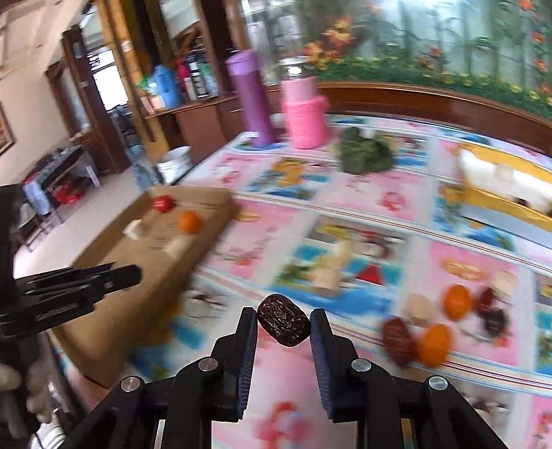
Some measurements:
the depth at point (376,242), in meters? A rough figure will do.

0.28 m

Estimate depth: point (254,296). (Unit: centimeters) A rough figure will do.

25 cm

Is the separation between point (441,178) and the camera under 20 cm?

no

